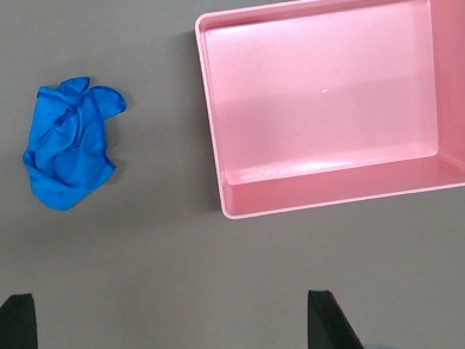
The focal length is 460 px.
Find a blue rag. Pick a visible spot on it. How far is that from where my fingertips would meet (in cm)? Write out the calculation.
Where the fingertips would meet: pixel (172, 300), depth ≈ 16.4 cm
Blue rag: pixel (66, 160), depth ≈ 60.4 cm
Forward = object depth - fingertip depth = 60.4 - 16.4 = 44.0 cm
Right of the fingertips ≈ -16.9 cm
Down from the fingertips ≈ -2.4 cm
Straight-line distance = sqrt(forward^2 + right^2 + down^2) = sqrt(44.0^2 + (-16.9)^2 + (-2.4)^2) = 47.2 cm
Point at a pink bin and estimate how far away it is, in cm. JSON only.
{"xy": [346, 98], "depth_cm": 61.9}
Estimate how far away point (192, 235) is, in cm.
66.0
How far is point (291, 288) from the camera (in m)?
0.675
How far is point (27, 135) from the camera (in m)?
0.636
